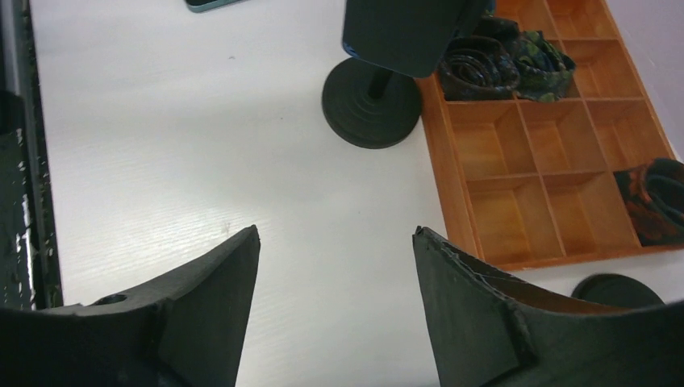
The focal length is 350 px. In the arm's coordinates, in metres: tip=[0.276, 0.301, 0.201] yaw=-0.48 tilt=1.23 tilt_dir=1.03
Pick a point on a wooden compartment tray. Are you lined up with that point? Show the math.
Wooden compartment tray: at (528, 156)
Spot straight below the gripper: (305, 280)
Error right in the picture ≈ 0.222 m
Error up in the picture ≈ 0.122 m
Picture right, in the arm's axes = (cos(yaw), sin(yaw)) = (cos(-0.48), sin(-0.48)) = (0.887, -0.462)
Picture up, in the arm's axes = (-sin(yaw), cos(yaw)) = (0.462, 0.887)
Move = error right × picture right + error up × picture up = 0.222 × (0.887, -0.462) + 0.122 × (0.462, 0.887) = (0.253, 0.006) m
New position = tip + move = (0.276, 0.301) + (0.253, 0.006) = (0.529, 0.307) m
Length of the move = √(0.253² + 0.006²) = 0.253 m
Lined up (within 0.02 m)? 0.253 ≥ 0.02, so no
